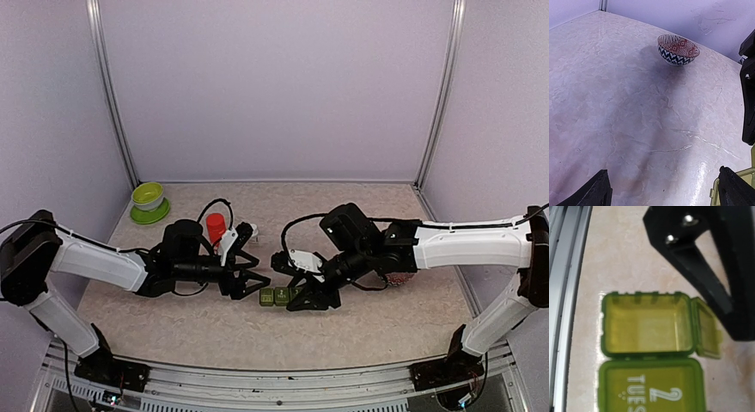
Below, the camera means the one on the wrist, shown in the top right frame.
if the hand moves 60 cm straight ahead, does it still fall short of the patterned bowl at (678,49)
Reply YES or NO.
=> NO
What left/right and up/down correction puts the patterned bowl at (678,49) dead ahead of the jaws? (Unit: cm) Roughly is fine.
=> Go 5 cm to the right and 3 cm up.
